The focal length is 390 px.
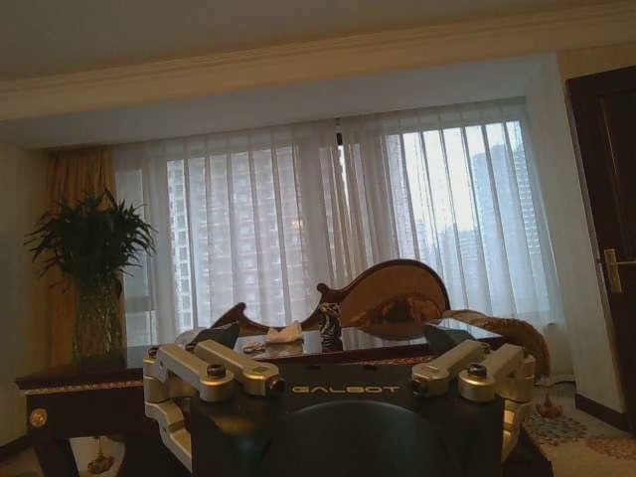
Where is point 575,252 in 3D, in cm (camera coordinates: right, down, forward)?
(152.9, 7.0, 225.4)

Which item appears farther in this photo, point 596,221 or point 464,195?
point 464,195

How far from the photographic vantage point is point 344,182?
3153mm

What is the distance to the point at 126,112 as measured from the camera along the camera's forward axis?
249.6cm

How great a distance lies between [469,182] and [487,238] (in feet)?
1.525

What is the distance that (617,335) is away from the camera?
2.003 metres

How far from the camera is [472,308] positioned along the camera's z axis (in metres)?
2.947

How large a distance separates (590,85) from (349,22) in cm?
134.5

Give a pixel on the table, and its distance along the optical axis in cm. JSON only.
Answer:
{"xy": [79, 383], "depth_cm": 94.7}

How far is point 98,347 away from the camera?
237.0 centimetres

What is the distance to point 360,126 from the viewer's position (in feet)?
10.450

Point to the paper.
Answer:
(285,335)

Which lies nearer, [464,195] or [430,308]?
[430,308]

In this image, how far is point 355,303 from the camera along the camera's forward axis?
96.10 inches

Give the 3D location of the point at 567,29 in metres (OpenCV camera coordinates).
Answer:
(1.449, -1.210, 2.203)

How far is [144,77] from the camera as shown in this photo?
7.789 feet

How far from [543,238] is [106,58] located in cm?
323.8

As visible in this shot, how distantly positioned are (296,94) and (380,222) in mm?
1187
